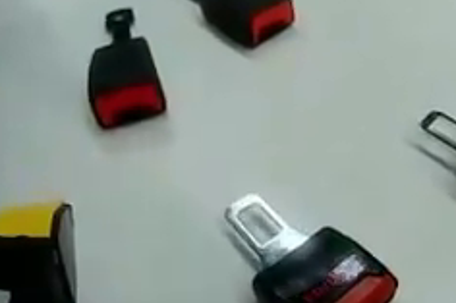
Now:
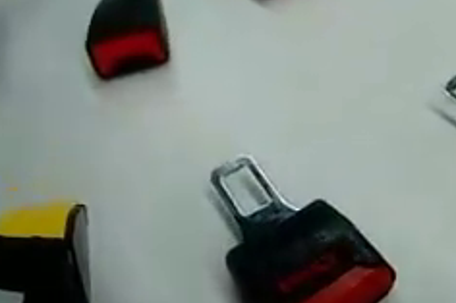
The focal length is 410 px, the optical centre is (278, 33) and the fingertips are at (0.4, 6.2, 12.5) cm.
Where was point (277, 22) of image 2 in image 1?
[260, 71]
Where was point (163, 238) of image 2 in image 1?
[187, 272]
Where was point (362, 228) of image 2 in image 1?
[365, 246]
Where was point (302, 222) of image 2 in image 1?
[314, 246]
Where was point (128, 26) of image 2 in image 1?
[125, 79]
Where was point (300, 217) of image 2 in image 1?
[311, 242]
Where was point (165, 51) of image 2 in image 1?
[162, 101]
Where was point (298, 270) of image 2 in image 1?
[317, 284]
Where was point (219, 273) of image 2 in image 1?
[244, 296]
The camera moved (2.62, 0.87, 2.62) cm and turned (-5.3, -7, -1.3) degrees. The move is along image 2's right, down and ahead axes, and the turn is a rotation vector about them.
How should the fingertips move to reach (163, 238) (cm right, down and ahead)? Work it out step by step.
Same point in image 1: (187, 272)
Lens distortion: large, but it mostly cancels out here
With the camera's turn undone = (187, 272) rotated by (5.3, 7, 1.3) degrees = (237, 218)
Parallax in x = 237 - 163 = 74 px
Pixels from centre = 237 - 278 = -41 px
Depth = (focal length · move right - pixels from centre · move ahead) / parallax = (410 · 2.62 - (-41) · 2.62) / 74 = (1074.2 - (-107.42)) / 74 = 1181.62 / 74 = 16.0 cm
Right of the camera ≈ -5.1 cm
Down from the camera ≈ 9.1 cm
From the fingertips = (right, down, depth) - fingertips = (-5.1, 9.1, 16.0) - (0.4, 6.2, 12.5) = (-5.5, 2.9, 3.5) cm
Between the fingers? no
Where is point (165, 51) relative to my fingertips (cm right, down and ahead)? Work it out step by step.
Same point in image 1: (162, 101)
Lens distortion: small
With the camera's turn undone = (162, 101) rotated by (5.3, 7, 1.3) degrees = (214, 59)
Parallax in x = 214 - 165 = 49 px
Pixels from centre = 214 - 278 = -64 px
Depth = (focal length · move right - pixels from centre · move ahead) / parallax = (410 · 2.62 - (-64) · 2.62) / 49 = (1074.2 - (-167.68)) / 49 = 1241.88 / 49 = 25.3 cm
Right of the camera ≈ -7.2 cm
Down from the camera ≈ 1.1 cm
From the fingertips = (right, down, depth) - fingertips = (-7.2, 1.1, 25.3) - (0.4, 6.2, 12.5) = (-7.6, -5.1, 12.8) cm
Between the fingers? no
